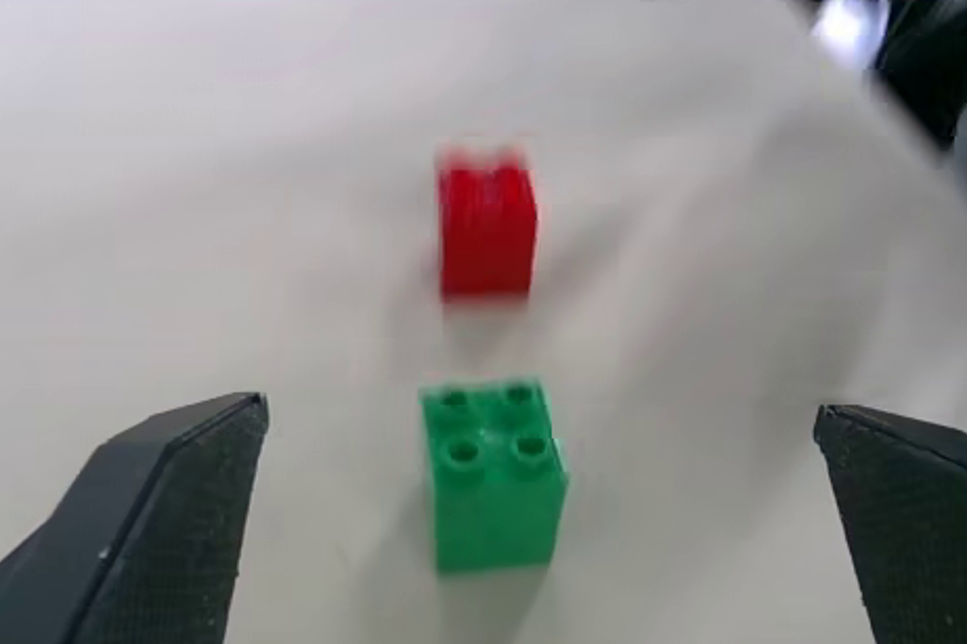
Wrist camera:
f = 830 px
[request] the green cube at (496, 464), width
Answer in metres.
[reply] That'd be about 0.029m.
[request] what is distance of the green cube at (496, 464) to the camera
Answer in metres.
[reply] 0.183m, roughly.
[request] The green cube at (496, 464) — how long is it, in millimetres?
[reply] About 45mm, I think.
